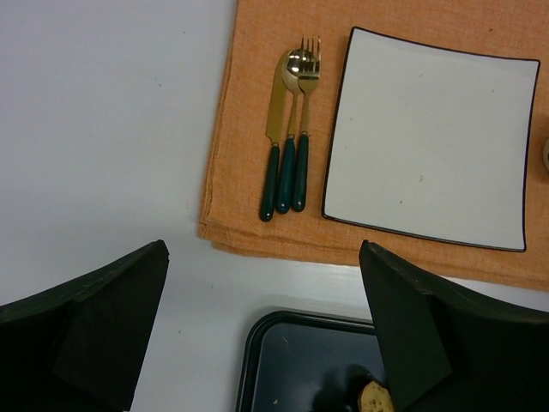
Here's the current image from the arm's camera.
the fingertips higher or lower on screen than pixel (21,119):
Lower.
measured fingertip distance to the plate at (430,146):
0.293 meters.
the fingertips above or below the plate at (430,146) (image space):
Below.
